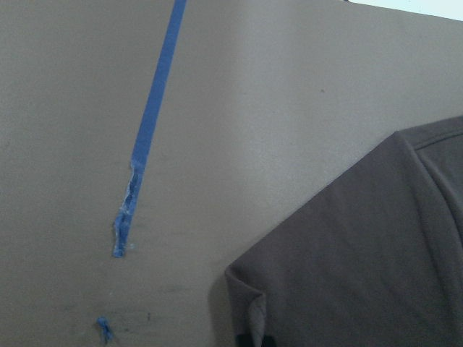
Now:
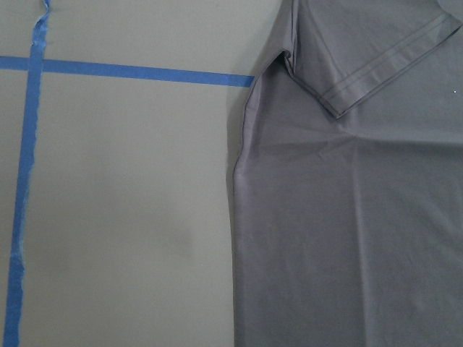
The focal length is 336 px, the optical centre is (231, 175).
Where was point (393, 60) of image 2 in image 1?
out of view
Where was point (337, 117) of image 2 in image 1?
out of view
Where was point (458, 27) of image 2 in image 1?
out of view
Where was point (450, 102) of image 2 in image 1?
out of view
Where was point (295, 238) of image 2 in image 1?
out of view
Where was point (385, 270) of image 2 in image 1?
out of view
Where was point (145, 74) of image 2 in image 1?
out of view
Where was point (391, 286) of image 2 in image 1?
out of view
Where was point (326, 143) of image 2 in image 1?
out of view
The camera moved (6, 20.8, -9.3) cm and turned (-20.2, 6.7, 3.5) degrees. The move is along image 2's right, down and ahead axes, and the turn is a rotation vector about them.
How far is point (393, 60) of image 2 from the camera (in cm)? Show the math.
Same point in image 1: out of view, so can't triangulate
Depth by eye ≈ 30.6 cm
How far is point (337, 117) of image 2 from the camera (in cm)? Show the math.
Same point in image 1: out of view, so can't triangulate
Depth by eye ≈ 28.6 cm
